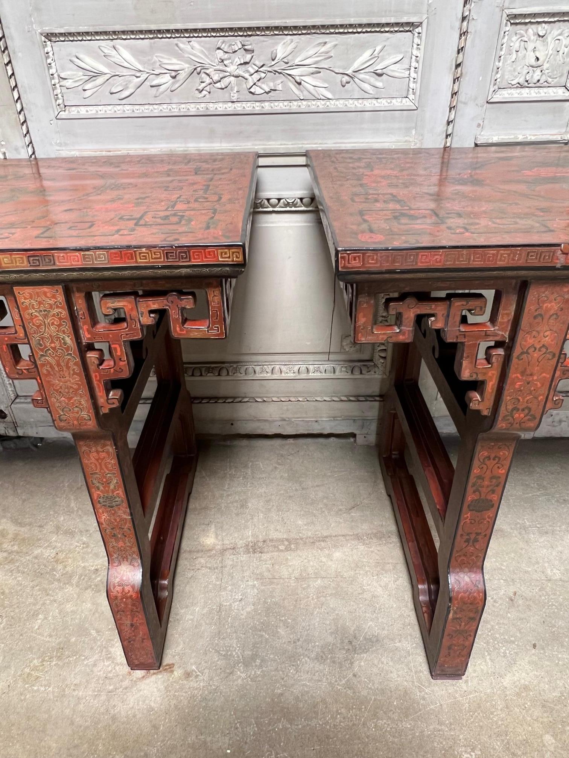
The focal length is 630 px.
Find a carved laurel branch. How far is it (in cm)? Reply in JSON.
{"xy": [230, 70], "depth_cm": 138.0}
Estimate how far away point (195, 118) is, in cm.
142.7
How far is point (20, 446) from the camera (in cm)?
189.2
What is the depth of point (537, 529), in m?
1.573
